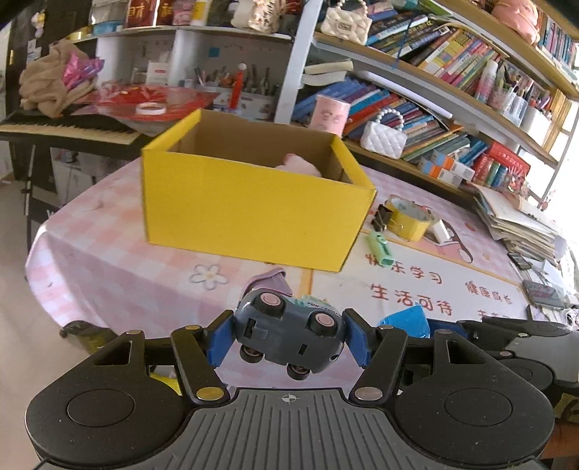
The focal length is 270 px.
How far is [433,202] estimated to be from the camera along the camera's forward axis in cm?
66.6

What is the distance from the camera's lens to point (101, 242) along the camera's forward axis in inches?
10.73

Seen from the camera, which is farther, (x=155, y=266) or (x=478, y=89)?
(x=478, y=89)

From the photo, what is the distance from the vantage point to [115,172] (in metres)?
0.399

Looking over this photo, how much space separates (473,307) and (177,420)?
1.453 feet

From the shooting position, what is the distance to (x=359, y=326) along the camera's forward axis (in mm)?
118

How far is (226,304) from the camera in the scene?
0.259m

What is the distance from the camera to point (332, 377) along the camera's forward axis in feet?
0.882

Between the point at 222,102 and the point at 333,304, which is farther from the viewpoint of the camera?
the point at 222,102

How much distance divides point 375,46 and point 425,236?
1.820 ft

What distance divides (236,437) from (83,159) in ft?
4.330

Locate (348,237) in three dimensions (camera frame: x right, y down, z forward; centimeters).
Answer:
(6.5, -1.3, 30.1)

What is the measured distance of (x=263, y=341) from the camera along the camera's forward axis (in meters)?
0.128

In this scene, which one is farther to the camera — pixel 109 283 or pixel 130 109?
pixel 130 109

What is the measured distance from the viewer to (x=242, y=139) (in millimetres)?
420

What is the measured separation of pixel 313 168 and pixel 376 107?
488mm

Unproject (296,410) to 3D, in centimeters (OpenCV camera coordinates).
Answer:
(0.1, 3.7, 5.5)
